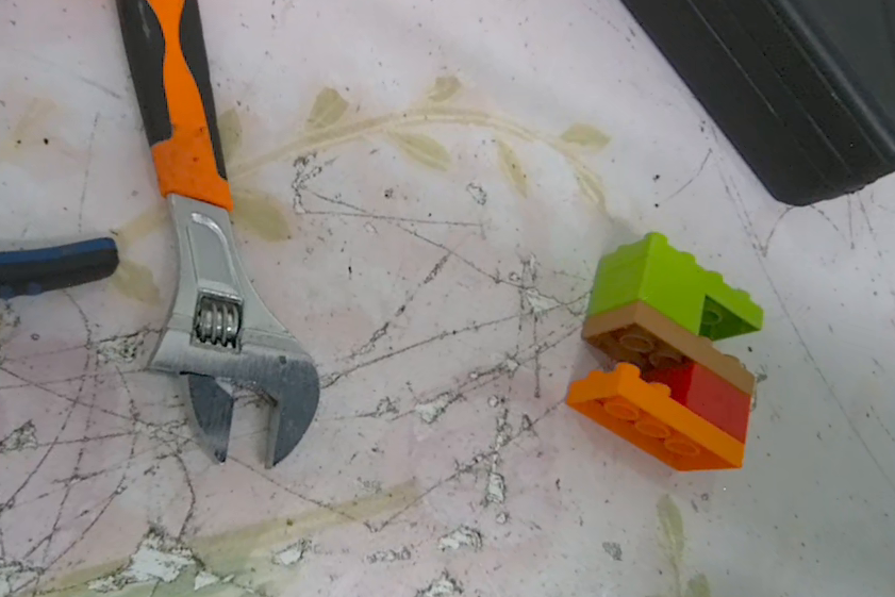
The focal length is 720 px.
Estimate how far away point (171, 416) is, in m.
0.23
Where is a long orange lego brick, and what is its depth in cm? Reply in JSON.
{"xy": [616, 400], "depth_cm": 27.6}
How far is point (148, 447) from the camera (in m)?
0.23
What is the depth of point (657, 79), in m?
0.36
